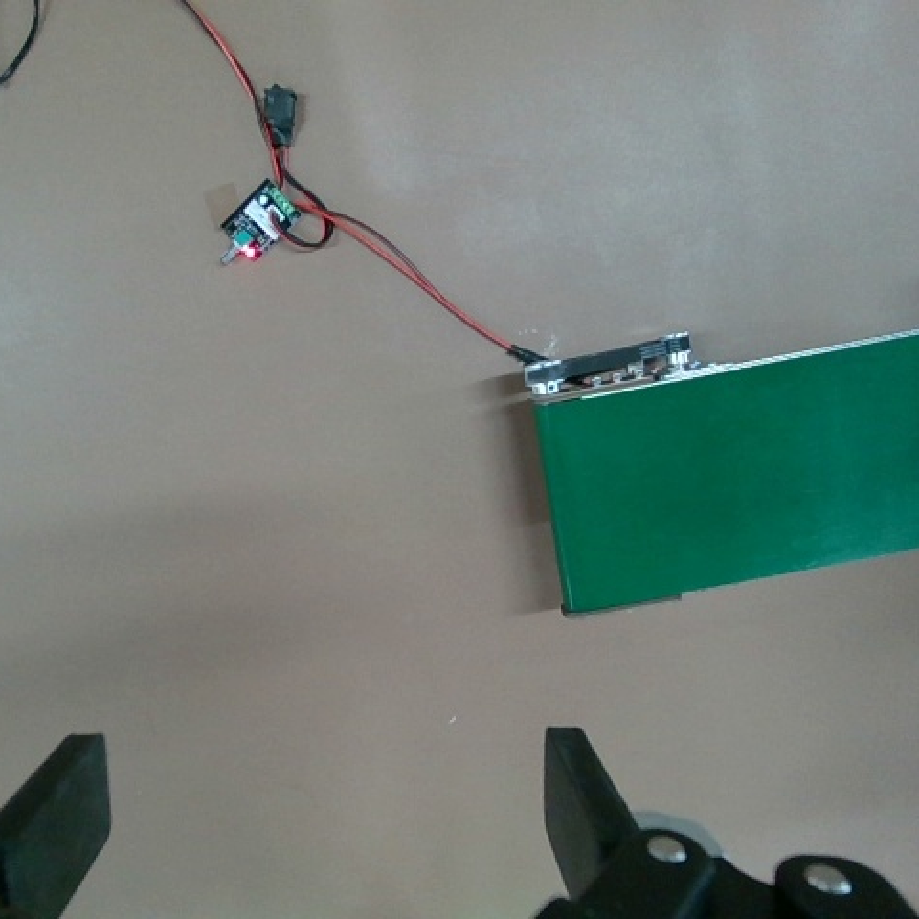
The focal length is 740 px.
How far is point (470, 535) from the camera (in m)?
0.582
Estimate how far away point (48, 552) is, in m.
0.585
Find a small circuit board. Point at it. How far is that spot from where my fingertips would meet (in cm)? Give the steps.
Where the fingertips would meet: at (330, 748), depth ~ 16.4 cm
Small circuit board: at (259, 221), depth ~ 53.1 cm
Ahead = object depth - fingertip depth = 53.1 - 16.4 = 36.7 cm
Right of the fingertips ~ -7.4 cm
Down from the fingertips ~ -23.9 cm
Straight-line distance = sqrt(ahead**2 + right**2 + down**2) = sqrt(36.7**2 + (-7.4)**2 + (-23.9)**2) = 44.4 cm
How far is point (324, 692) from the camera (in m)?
0.605
